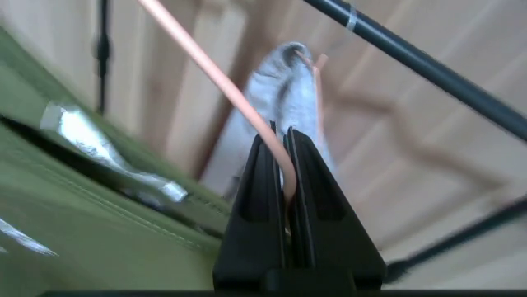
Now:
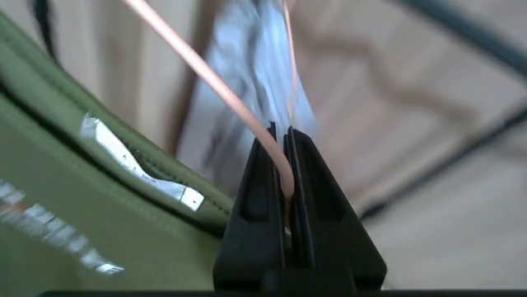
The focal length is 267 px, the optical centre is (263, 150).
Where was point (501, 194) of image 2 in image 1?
out of view
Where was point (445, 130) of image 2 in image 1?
[469, 195]
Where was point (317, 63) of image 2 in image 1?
[342, 118]
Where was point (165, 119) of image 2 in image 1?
[193, 155]
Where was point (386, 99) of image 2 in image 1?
[408, 157]
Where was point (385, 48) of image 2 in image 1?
[409, 110]
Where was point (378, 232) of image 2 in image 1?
hidden
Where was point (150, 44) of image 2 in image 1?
[189, 86]
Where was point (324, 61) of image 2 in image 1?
[349, 117]
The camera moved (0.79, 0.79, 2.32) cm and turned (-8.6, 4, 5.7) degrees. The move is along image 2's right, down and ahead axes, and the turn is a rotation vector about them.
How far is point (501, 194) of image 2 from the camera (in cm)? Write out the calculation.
Match in image 1: out of view, so can't triangulate
Depth by eye ≈ 62.7 cm
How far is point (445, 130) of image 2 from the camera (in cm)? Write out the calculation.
Match in image 1: (469, 195)
Lens distortion: small
With the camera's turn undone = (469, 195) rotated by (8.6, -4, -5.7) degrees = (441, 135)
Parallax in y = 135 - 130 = 5 px, too small to triangulate
Depth by eye ≈ 53.2 cm
